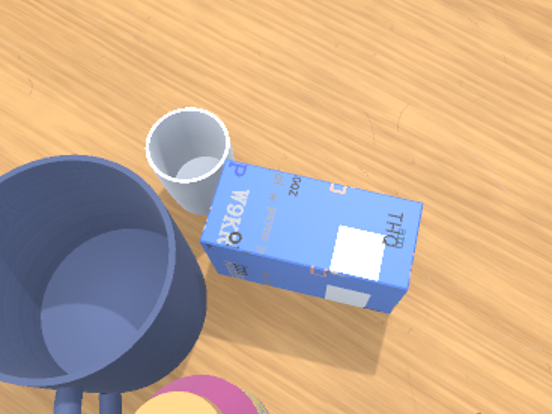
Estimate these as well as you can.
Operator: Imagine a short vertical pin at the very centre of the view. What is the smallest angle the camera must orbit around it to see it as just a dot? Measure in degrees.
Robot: 20 deg
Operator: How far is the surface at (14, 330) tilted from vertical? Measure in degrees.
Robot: 1 deg
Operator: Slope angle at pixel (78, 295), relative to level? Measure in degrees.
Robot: 0 deg
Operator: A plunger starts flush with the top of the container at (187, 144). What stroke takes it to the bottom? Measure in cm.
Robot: 5.0 centimeters
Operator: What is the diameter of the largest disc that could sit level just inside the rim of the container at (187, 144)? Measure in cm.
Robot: 3.7 centimeters
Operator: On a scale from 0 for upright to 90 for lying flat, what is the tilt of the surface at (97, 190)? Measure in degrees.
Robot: 0 deg
